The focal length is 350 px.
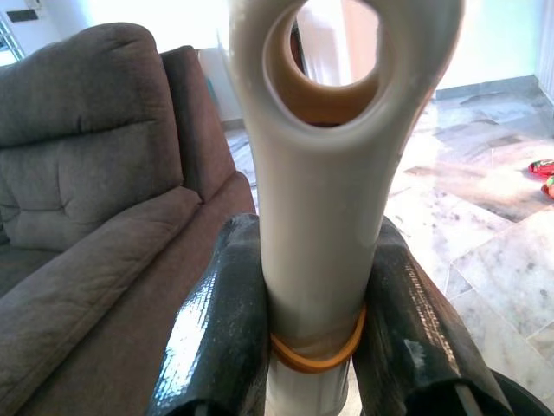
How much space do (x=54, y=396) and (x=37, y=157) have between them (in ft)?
2.207

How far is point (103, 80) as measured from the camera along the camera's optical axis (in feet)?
2.665

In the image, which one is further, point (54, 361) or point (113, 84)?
point (113, 84)

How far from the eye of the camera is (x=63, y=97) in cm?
84.7

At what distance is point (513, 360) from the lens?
0.828 m

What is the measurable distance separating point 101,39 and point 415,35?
3.053ft

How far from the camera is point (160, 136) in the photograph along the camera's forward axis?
84.7cm

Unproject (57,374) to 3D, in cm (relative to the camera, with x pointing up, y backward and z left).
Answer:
(-26.5, -55.2, 34.9)

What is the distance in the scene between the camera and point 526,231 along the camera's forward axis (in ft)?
3.871

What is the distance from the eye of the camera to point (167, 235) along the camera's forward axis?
0.807 meters

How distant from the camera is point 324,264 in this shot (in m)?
0.058

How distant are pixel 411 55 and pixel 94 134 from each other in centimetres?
94.0

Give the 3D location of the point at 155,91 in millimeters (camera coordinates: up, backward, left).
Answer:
(271, -836, 295)

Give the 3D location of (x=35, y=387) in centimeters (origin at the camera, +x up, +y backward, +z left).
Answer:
(-26.9, -52.0, 36.0)

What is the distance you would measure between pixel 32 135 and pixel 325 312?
113.0 cm

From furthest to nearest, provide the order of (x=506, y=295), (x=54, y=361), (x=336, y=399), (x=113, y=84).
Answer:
(x=506, y=295)
(x=113, y=84)
(x=54, y=361)
(x=336, y=399)

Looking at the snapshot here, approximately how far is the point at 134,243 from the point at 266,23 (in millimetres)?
774

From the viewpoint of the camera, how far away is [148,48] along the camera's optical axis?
83.8 cm

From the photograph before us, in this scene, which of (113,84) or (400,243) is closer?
(400,243)

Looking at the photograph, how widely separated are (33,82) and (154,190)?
0.400 meters

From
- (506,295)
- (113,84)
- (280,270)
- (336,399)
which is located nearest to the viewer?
(280,270)

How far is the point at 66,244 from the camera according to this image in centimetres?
95.1
